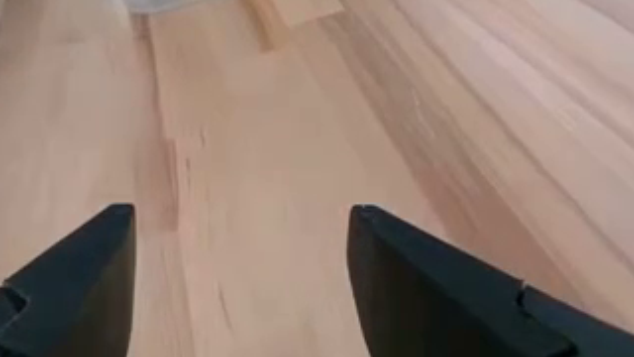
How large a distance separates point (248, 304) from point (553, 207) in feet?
0.43

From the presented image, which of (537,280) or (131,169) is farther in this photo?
(131,169)

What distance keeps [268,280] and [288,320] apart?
22 millimetres

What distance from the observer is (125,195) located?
33.0cm

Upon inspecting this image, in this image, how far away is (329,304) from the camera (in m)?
0.27

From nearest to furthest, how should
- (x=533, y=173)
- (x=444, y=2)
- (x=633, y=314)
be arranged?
(x=633, y=314)
(x=533, y=173)
(x=444, y=2)

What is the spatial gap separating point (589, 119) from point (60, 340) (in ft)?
1.01

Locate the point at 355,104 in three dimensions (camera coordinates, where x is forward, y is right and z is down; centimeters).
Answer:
(36.3, 2.0, -4.1)

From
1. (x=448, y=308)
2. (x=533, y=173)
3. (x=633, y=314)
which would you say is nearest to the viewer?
(x=448, y=308)

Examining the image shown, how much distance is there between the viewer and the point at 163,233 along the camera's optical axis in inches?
12.02

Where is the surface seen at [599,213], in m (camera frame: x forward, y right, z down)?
(0.285, 0.110, 0.013)

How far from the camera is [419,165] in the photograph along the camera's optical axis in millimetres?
319

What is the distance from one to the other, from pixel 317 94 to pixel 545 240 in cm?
15.1

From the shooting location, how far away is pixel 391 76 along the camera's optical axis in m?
0.38

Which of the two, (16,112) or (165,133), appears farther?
(16,112)

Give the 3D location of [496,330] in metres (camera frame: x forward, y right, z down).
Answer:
(0.071, 0.018, 0.015)

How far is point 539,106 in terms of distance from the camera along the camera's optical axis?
34.0 centimetres

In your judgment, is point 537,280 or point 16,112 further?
point 16,112

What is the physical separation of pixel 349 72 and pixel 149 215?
0.15m

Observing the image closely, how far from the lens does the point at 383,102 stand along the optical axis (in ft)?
1.18

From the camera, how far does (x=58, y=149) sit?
37.1 centimetres

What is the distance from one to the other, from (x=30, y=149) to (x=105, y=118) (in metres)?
0.05

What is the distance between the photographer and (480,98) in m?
0.35
